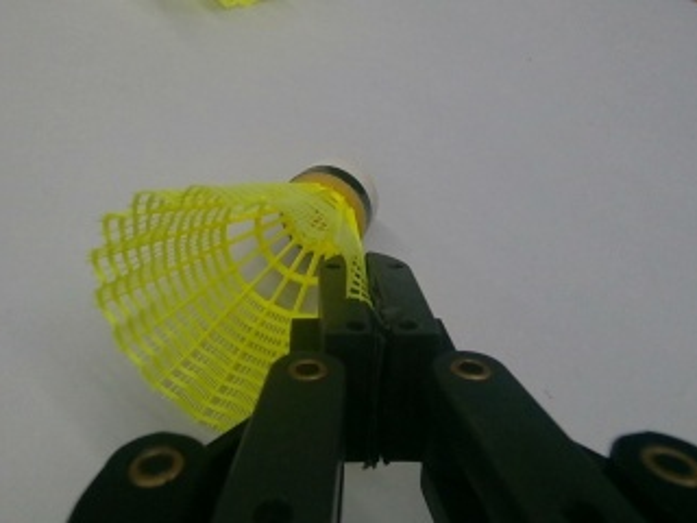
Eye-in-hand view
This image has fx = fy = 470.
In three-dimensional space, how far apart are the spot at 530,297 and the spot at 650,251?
Close to 6.0 centimetres.
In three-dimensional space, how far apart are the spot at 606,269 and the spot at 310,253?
Close to 10.7 centimetres.
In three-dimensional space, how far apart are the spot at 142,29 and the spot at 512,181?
Close to 17.6 centimetres.
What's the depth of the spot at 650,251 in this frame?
Close to 18.3 centimetres.
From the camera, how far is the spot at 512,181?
Roughly 19.2 centimetres from the viewpoint.
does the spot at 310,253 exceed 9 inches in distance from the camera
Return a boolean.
False
